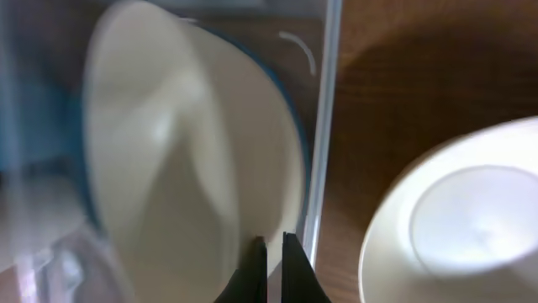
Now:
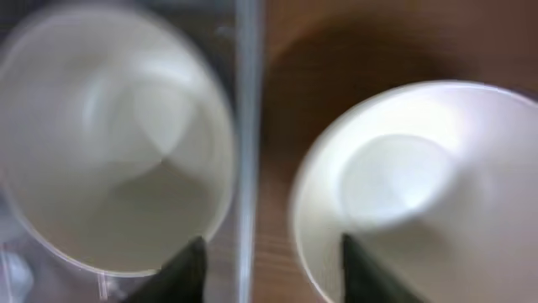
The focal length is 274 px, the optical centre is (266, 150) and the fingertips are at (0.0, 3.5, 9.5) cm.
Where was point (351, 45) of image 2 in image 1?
[440, 56]
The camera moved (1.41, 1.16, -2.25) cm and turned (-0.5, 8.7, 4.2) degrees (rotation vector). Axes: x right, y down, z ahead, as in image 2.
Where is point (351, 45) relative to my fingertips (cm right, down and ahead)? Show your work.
In image 1: (440, 56)
Lens distortion: small
Corrected for the turn = (440, 56) rotated by (0.5, -8.7, -4.2) degrees = (380, 50)
Disparity in x = 380 - 351 = 29 px
Pixels from centre = 380 - 266 = 114 px
Depth = (focal length * move right - pixels from centre * move ahead) / disparity = (274 * 1.41 - 114 * (-2.25)) / 29 = (386.34 - (-256.5)) / 29 = 642.84 / 29 = 22.2 cm
Right of the camera = (x - centre x) * depth / focal length = (351 - 266) * 22.2 / 274 = 6.9 cm
Down from the camera = (y - centre y) * depth / focal length = (45 - 150) * 22.2 / 274 = -8.5 cm
Offset = (right, down, depth) - fingertips = (6.9, -8.5, 22.2) - (0.0, 3.5, 9.5) = (6.9, -12.0, 12.7) cm
Would the fingertips close on that exact spot? no
